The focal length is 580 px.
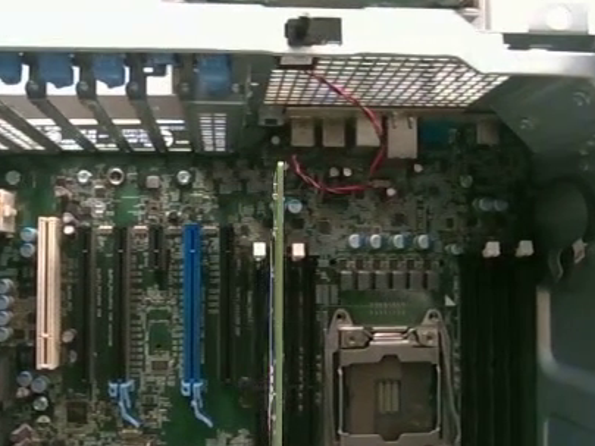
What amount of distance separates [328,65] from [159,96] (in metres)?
0.074

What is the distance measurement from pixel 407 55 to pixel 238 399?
0.714 feet

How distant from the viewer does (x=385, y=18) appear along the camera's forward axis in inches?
8.09

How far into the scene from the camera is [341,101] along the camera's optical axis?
0.311 meters

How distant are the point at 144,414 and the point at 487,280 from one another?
21.8 centimetres

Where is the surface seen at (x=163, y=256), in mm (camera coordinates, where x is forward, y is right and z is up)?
(330, -78, -19)

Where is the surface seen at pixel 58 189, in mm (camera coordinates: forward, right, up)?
(321, -137, 19)

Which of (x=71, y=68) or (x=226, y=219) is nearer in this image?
(x=71, y=68)

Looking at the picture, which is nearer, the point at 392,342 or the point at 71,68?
the point at 71,68

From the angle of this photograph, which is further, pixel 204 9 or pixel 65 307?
pixel 65 307

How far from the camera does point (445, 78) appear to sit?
0.277m

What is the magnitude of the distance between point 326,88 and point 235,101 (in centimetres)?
6.7

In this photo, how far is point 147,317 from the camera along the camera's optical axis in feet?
1.085

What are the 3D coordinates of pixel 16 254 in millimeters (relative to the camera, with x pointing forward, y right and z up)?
(323, -163, -18)

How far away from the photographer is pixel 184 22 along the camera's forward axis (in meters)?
0.196

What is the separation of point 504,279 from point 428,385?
0.079 meters

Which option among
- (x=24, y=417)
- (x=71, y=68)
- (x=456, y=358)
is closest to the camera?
(x=71, y=68)

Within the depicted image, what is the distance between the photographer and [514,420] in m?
0.352

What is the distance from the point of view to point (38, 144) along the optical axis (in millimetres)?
308

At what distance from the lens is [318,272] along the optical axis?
1.132 ft

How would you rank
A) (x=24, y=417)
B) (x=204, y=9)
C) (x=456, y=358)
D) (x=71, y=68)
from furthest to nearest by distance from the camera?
(x=456, y=358), (x=24, y=417), (x=71, y=68), (x=204, y=9)

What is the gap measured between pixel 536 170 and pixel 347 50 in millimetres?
201

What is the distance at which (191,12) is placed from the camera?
196 mm
